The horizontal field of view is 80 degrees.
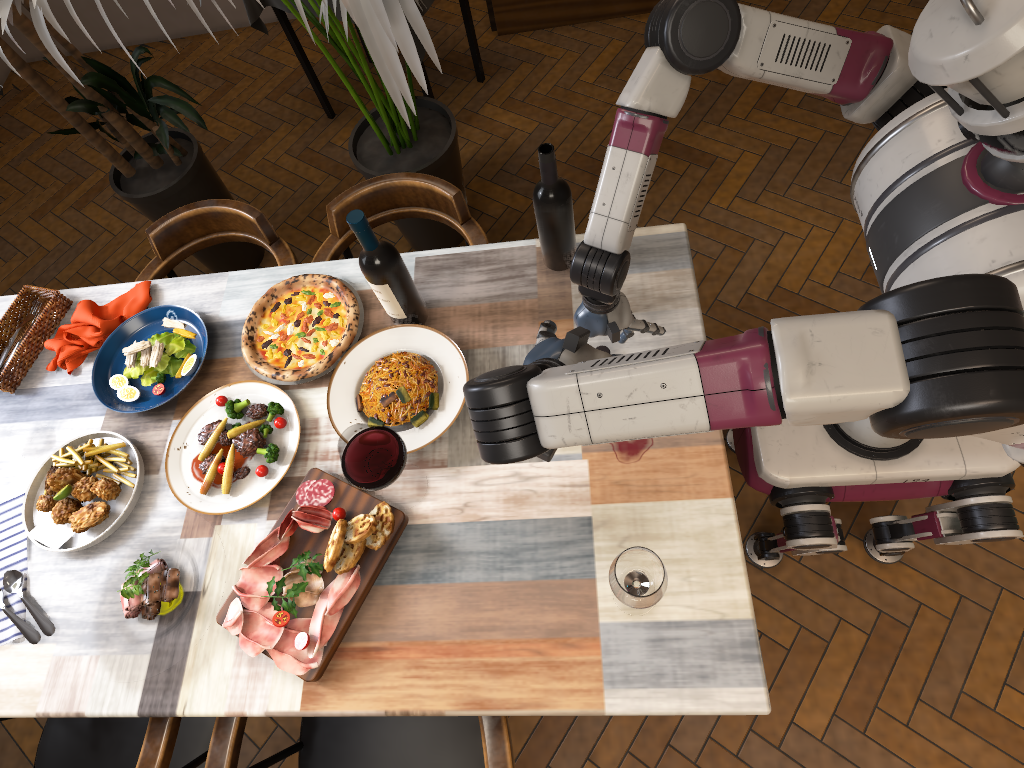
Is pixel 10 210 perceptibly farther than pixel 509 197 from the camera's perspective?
Yes

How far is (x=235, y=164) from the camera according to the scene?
2.69 m

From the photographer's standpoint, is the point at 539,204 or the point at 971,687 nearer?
the point at 539,204

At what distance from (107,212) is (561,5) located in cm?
221.1

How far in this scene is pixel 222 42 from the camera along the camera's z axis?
3.13 m

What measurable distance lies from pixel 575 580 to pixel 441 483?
29.4 centimetres

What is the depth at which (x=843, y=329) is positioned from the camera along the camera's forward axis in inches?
15.72

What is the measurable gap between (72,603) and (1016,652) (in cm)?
208.3

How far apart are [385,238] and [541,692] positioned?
6.096ft

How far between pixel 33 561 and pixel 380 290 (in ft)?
2.78

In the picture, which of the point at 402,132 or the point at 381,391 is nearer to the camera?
the point at 381,391

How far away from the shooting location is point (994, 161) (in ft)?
2.05

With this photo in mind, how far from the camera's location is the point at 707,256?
6.916 ft

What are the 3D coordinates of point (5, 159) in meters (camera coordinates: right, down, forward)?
(-2.483, -1.100, 2.968)

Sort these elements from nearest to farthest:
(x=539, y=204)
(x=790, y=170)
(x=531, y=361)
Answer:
(x=531, y=361) < (x=539, y=204) < (x=790, y=170)

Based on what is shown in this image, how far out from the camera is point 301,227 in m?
2.46

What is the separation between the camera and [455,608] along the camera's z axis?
1004 millimetres

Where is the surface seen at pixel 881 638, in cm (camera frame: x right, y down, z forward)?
(93.3, 64.3, 152.9)

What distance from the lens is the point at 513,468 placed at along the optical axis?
1.10 meters

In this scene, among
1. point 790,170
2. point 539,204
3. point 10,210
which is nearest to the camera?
point 539,204

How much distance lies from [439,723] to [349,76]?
9.040 ft

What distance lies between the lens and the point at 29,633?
1092 mm

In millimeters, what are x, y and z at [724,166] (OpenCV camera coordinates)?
(797, -815, 2270)
